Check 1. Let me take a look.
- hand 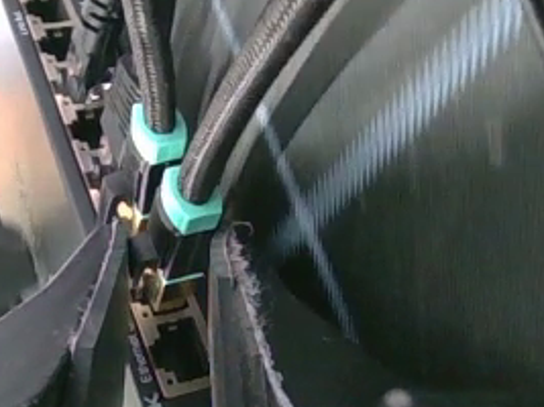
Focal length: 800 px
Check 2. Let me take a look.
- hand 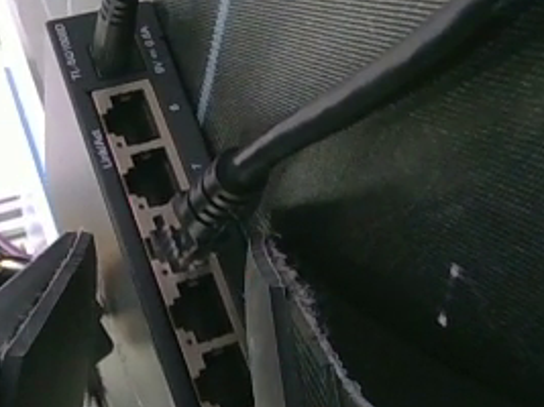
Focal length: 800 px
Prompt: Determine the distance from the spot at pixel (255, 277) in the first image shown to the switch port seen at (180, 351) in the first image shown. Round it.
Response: ~4 centimeters

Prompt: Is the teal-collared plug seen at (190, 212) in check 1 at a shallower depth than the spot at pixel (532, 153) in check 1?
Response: No.

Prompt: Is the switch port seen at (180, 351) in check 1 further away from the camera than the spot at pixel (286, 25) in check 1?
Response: Yes.

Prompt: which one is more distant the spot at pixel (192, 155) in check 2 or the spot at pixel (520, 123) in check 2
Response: The spot at pixel (192, 155) in check 2 is the farther one.

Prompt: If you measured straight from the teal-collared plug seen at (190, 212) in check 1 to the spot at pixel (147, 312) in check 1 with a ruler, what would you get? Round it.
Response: Best guess: 3 centimeters.

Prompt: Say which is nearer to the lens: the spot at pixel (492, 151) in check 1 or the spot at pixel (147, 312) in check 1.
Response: Should be the spot at pixel (492, 151) in check 1.

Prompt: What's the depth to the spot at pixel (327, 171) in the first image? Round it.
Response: The camera is 12 centimeters from the spot at pixel (327, 171) in the first image.

